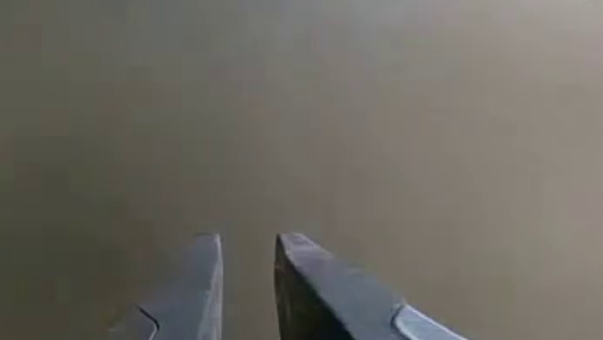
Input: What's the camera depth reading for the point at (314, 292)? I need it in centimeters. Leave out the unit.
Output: 8.5
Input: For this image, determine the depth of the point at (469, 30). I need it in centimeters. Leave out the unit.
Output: 17.6
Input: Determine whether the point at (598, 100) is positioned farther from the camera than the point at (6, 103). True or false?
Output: true
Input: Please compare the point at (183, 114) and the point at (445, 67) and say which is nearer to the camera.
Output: point at (183, 114)
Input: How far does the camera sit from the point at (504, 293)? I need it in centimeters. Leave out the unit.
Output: 17.2
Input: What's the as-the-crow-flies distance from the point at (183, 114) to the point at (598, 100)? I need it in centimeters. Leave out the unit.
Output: 13.6
